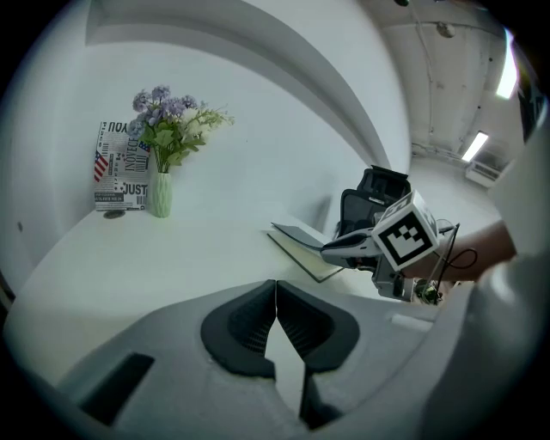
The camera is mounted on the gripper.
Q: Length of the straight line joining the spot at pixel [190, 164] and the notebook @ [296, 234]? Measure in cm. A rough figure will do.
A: 43
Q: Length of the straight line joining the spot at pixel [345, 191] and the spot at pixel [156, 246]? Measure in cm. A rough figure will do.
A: 100
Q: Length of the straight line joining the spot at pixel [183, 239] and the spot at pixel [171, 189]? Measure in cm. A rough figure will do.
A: 16
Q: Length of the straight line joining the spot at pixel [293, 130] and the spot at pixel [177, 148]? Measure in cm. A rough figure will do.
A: 50
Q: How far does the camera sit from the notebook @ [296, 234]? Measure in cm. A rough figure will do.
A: 44
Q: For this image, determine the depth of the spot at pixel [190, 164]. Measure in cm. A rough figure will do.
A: 37
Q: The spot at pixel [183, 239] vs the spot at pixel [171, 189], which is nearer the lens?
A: spot at pixel [183, 239]
